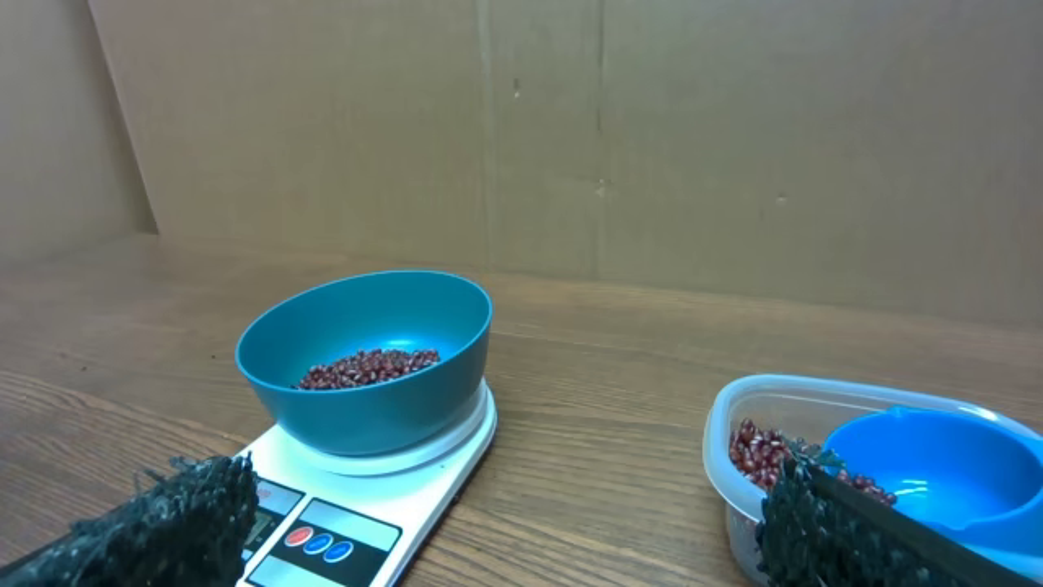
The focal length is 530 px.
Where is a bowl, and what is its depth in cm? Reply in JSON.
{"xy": [403, 310], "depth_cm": 43.5}
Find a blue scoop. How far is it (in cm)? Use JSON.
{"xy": [957, 467], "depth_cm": 27.5}
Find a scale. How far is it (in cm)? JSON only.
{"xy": [352, 511], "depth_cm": 31.1}
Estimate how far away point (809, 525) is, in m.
0.083
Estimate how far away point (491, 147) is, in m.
0.648
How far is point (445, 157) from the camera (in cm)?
67.6
